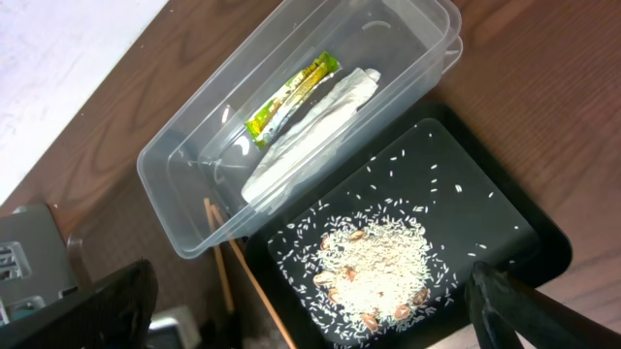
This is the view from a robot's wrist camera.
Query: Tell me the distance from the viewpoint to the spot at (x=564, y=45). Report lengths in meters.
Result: approximately 0.285 m
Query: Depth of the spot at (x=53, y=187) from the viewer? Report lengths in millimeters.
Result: approximately 548 mm
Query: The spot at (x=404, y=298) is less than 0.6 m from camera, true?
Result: yes
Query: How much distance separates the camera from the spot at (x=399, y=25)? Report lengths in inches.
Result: approximately 13.1 in
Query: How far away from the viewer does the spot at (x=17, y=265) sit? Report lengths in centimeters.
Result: approximately 46.6 cm
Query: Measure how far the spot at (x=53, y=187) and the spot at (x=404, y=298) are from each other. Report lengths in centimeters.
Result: approximately 59.9 cm
